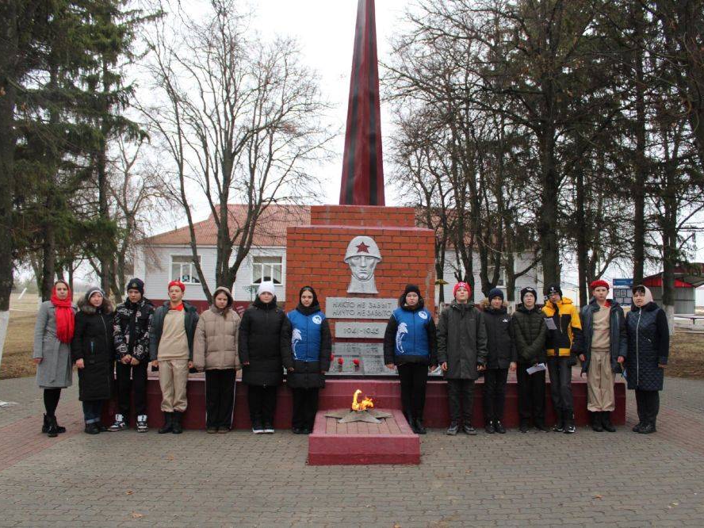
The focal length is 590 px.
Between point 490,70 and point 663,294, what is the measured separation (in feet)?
38.3

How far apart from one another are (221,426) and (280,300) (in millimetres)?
27248

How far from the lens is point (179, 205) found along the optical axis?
23777 millimetres

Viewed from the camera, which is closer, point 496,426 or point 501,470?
point 501,470

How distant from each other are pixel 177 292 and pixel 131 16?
39.9ft

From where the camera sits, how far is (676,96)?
27.9ft

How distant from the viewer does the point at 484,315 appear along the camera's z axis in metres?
6.24

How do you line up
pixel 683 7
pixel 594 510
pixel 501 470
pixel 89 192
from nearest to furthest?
pixel 594 510, pixel 501 470, pixel 683 7, pixel 89 192

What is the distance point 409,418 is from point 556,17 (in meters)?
9.76

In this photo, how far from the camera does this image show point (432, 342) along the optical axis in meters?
6.06

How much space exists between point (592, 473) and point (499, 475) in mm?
777

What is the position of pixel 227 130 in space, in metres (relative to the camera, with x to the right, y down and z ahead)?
(-4.32, -4.66, 20.77)

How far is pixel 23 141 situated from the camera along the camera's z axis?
481 inches

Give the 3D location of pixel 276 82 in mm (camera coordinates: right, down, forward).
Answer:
(-2601, -6235, 20464)

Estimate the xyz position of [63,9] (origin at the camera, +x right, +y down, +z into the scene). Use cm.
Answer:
(-435, -384, 904)

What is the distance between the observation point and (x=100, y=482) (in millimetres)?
4614

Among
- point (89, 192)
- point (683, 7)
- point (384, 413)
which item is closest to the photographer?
point (384, 413)

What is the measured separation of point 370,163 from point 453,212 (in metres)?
13.7

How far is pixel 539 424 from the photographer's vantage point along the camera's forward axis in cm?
628

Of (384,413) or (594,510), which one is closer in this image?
(594,510)

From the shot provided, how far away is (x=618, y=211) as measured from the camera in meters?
15.1

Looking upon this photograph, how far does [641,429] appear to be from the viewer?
6.24 metres
